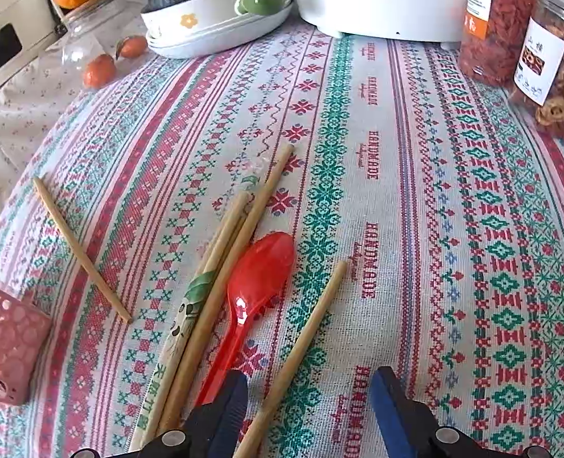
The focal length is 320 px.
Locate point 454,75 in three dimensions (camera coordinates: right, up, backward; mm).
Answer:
(139, 140, -221)

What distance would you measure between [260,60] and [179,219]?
0.603ft

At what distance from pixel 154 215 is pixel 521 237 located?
0.209 m

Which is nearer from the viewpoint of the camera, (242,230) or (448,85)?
(242,230)

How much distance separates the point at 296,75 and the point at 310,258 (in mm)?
172

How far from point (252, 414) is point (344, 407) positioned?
3.8 cm

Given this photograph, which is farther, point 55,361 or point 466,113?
point 466,113

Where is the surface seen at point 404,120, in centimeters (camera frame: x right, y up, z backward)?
(7.8, 7.6, -19.3)

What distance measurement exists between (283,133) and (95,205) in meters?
0.144

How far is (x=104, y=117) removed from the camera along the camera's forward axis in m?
0.289

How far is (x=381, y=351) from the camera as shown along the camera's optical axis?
118mm

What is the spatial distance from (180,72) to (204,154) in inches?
6.18

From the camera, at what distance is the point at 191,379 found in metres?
0.124

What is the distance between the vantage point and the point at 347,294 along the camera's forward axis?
136 mm

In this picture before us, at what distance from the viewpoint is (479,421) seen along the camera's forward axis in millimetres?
91

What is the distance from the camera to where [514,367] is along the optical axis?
0.325 feet

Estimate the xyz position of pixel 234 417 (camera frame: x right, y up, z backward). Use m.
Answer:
(-0.017, -0.060, -0.089)

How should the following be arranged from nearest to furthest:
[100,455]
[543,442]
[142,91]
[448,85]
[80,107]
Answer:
[543,442] < [100,455] < [448,85] < [142,91] < [80,107]

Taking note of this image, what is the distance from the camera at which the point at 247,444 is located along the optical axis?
4.11 inches

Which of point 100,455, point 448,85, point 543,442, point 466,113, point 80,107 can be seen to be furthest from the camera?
point 80,107

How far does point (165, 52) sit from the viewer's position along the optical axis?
0.974 ft

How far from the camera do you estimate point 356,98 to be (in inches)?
8.41
